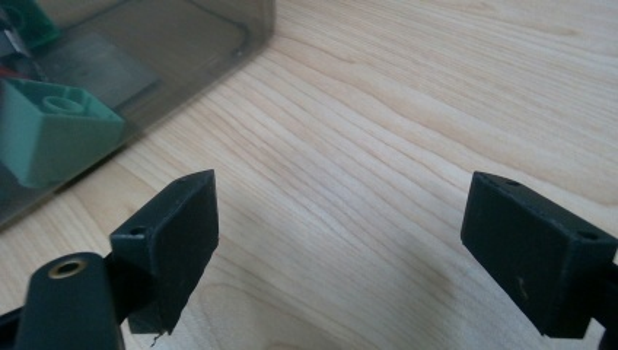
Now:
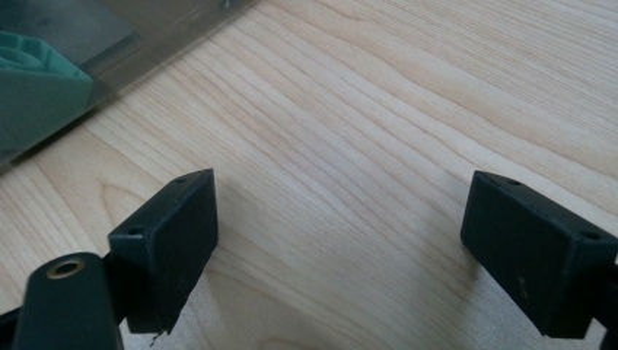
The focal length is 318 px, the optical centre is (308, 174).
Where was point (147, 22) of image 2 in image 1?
[169, 70]
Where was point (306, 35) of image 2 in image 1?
[307, 77]
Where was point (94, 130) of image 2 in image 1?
[123, 163]
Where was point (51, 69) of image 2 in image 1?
[90, 113]
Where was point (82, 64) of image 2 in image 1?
[114, 107]
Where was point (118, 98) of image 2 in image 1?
[144, 135]
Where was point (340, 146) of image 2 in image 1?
[336, 173]
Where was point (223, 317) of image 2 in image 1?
[233, 324]
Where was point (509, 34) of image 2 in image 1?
[487, 71]
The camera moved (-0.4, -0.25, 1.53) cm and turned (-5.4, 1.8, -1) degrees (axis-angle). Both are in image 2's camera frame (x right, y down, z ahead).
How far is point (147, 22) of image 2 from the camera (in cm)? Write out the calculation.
In image 1: (169, 70)
Lens distortion: small
Corrected for the turn = (169, 70) rotated by (5.4, -1.8, 1) degrees = (154, 31)
Disparity in y = 31 − 22 = 9 px, too small to triangulate
Estimated depth ≈ 14.9 cm
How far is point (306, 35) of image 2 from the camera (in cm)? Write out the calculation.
In image 1: (307, 77)
Lens distortion: small
Corrected for the turn = (307, 77) rotated by (5.4, -1.8, 1) degrees = (299, 43)
Disparity in y = 43 − 35 = 8 px, too small to triangulate
Estimated depth ≈ 14.6 cm
